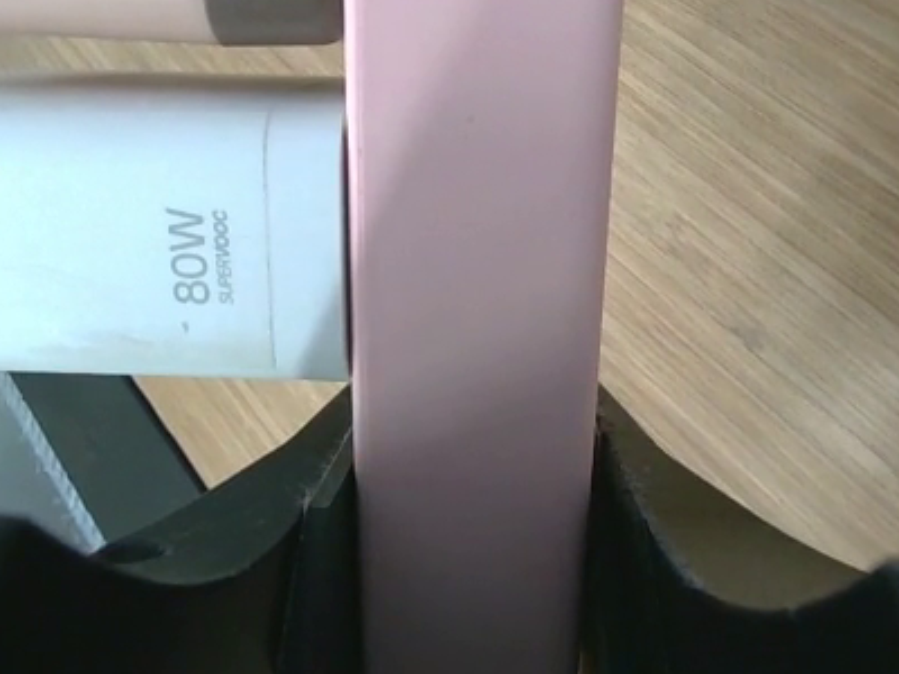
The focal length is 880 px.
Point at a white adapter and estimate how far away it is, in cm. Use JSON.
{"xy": [5, 223], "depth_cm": 9.4}
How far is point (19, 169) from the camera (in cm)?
9.3
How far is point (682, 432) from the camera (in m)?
0.242
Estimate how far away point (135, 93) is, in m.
0.100
